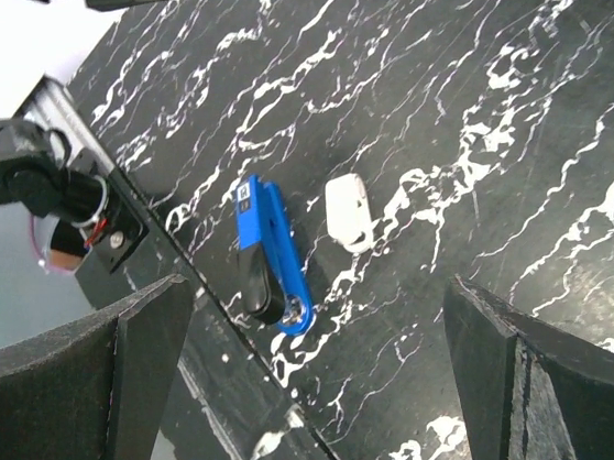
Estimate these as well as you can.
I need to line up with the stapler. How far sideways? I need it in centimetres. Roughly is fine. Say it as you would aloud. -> four centimetres to the left
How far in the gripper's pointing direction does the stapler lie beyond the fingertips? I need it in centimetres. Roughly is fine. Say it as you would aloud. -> fourteen centimetres
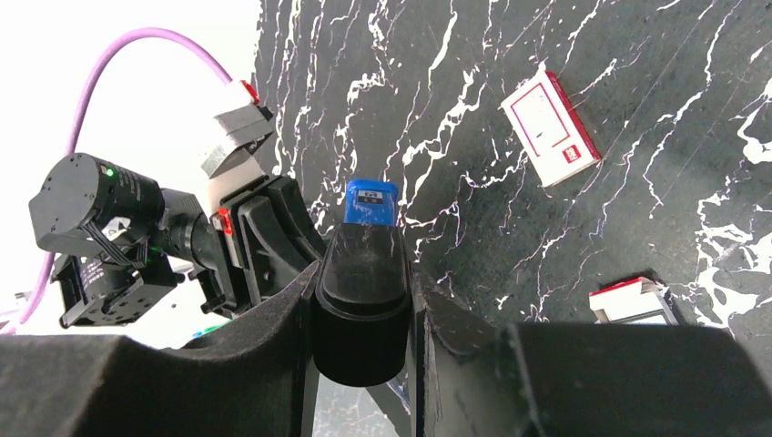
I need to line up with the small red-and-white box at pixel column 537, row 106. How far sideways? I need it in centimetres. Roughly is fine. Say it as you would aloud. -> eleven centimetres to the right
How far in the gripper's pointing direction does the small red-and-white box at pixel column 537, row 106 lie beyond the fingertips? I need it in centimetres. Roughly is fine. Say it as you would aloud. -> fifteen centimetres
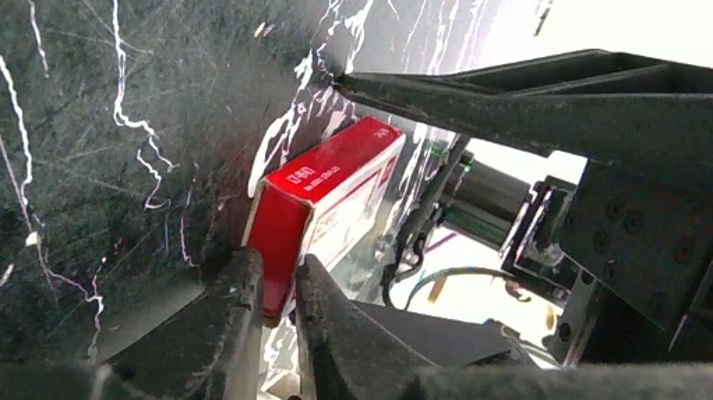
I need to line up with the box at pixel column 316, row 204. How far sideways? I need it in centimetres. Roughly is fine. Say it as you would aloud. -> one centimetre to the right
